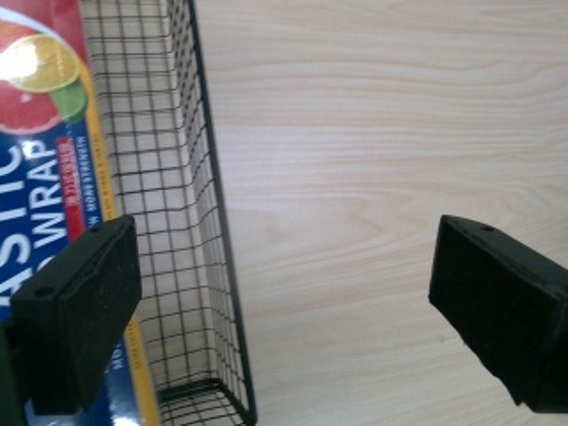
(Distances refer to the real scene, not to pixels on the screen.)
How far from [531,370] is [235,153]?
0.215m

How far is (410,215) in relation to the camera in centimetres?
30.5

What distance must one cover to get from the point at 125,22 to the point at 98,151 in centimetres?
15.1

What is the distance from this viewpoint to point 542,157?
1.203ft

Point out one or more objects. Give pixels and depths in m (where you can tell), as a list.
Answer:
- plastic wrap box [32, 167]: 0.134 m
- wire basket [213, 267]

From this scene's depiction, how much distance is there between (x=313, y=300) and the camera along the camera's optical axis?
26.6cm

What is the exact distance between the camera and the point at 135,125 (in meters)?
0.241

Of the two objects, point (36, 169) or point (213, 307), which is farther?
point (213, 307)

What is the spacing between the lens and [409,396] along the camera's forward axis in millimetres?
282

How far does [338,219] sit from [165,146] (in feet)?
0.428

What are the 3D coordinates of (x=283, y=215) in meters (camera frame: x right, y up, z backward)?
(-0.001, -0.002, -0.267)

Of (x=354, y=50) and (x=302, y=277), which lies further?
(x=354, y=50)

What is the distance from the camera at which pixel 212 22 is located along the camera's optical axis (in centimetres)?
26.8

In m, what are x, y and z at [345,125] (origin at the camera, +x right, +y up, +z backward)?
(0.045, 0.066, -0.296)

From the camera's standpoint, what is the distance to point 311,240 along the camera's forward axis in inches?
10.72

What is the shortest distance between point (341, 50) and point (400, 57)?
0.054m

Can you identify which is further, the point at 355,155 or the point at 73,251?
the point at 355,155

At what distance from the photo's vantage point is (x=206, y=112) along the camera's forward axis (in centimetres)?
17.5
